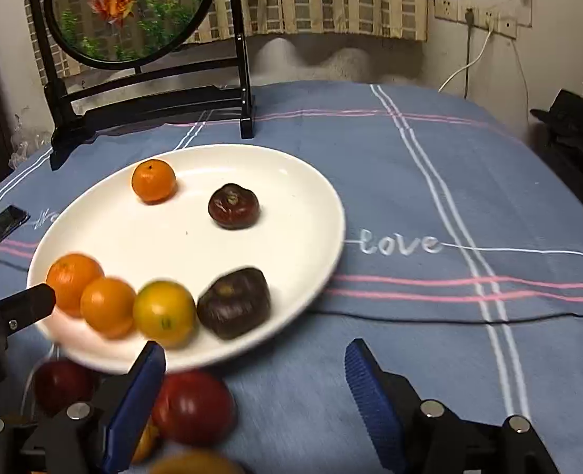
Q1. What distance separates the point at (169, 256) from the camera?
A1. 241 mm.

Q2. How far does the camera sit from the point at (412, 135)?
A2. 387 mm.

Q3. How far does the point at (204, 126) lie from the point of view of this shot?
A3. 486 mm.

